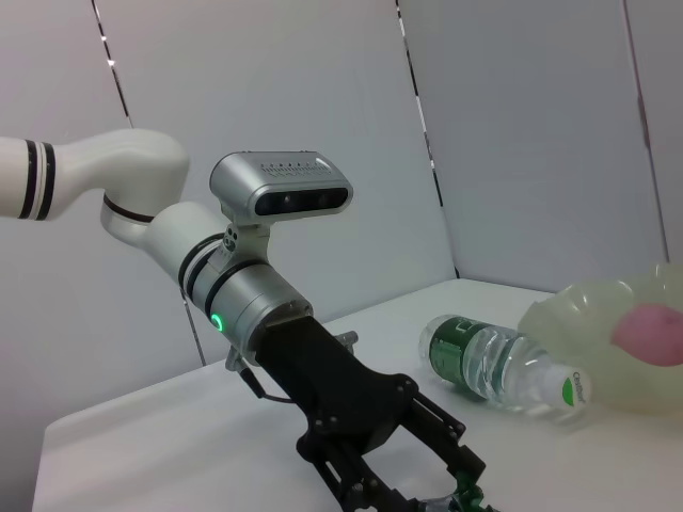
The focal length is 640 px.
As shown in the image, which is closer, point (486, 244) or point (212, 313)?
point (212, 313)

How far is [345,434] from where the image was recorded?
372 millimetres

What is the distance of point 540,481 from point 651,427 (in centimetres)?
9.4

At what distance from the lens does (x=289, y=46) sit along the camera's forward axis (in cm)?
88.2

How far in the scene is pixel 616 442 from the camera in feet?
1.427

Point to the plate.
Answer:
[605, 339]

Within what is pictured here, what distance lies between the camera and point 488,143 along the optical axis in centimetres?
82.7

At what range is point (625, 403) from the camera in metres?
0.473

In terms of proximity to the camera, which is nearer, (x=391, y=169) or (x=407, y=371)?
(x=407, y=371)

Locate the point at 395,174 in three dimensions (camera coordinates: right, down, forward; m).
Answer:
(0.068, -0.122, 0.947)

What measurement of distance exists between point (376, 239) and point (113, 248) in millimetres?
359

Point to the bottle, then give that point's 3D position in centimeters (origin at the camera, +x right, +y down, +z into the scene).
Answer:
[496,364], at (11.2, 8.1, 49.0)

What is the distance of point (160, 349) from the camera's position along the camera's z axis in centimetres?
85.0

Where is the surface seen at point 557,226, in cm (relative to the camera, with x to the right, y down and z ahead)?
(24.1, -3.6, 74.9)

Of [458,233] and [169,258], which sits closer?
[169,258]

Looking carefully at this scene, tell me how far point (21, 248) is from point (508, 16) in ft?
2.068

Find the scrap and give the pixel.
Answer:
(470, 497)

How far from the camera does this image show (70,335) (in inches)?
32.04

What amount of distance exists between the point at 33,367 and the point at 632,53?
2.454ft

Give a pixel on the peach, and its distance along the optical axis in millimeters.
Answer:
(651,334), 494 millimeters

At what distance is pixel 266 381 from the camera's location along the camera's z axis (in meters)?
0.736
